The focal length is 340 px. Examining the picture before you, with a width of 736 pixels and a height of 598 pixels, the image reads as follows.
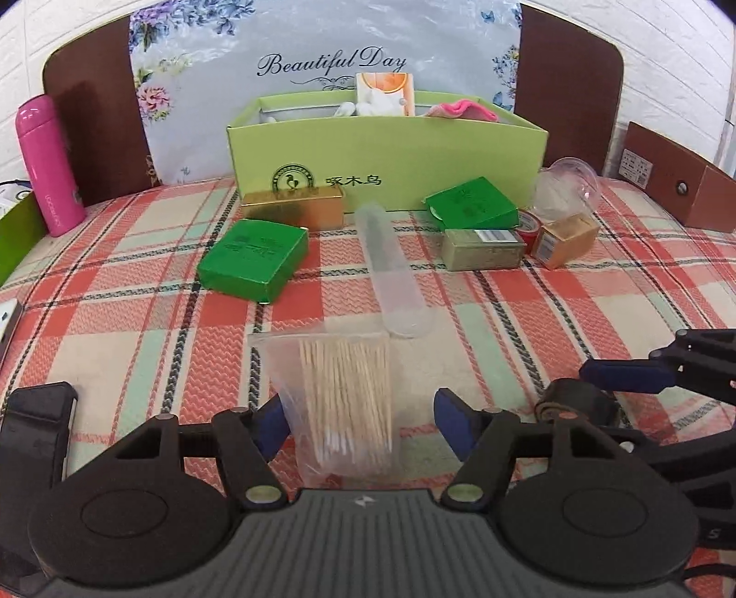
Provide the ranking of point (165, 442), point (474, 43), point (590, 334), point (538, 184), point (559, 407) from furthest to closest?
point (474, 43)
point (538, 184)
point (590, 334)
point (559, 407)
point (165, 442)

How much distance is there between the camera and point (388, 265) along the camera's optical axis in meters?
0.241

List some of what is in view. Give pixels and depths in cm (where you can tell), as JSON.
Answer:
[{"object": "swab bag", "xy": [345, 405], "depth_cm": 13.4}, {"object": "orange box", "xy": [566, 239], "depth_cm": 23.1}, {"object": "clear tube", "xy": [391, 272]}, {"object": "green box", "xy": [391, 157], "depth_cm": 25.6}, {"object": "checked desk", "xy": [115, 322], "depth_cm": 19.8}, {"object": "olive box", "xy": [483, 249], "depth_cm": 22.7}]

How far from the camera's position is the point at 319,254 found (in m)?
0.250

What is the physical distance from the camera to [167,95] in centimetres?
29.6

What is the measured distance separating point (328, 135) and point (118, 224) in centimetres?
25.3

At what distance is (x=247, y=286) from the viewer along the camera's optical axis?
20.8 cm

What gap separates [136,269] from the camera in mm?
237

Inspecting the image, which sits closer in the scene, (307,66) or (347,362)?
(347,362)

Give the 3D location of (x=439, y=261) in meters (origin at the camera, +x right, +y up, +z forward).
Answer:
(0.056, 0.036, 0.246)

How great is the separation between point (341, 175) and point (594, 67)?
17.35 inches

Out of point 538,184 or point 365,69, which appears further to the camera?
point 365,69

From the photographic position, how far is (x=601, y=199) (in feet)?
1.142

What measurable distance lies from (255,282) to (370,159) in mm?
138

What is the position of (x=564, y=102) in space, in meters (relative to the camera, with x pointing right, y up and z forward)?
(0.291, 0.301, 0.362)

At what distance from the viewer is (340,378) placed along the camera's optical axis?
0.464 feet

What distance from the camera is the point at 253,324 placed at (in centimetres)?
20.3

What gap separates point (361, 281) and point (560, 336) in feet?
0.456
